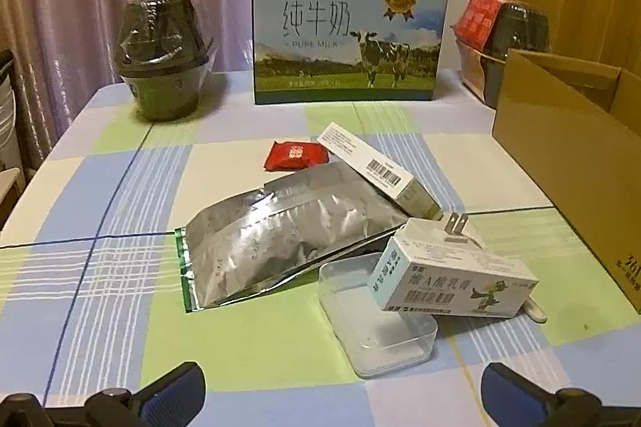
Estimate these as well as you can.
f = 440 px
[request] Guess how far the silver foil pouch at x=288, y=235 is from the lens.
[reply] Maybe 32.6 cm.
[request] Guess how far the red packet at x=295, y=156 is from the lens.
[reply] Maybe 45.4 cm.
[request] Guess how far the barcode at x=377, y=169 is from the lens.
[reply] Maybe 36.4 cm.
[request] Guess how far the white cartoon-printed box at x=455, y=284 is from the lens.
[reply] Maybe 27.0 cm.
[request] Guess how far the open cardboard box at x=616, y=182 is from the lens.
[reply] Maybe 33.7 cm.
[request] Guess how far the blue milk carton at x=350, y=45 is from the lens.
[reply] Maybe 55.7 cm.
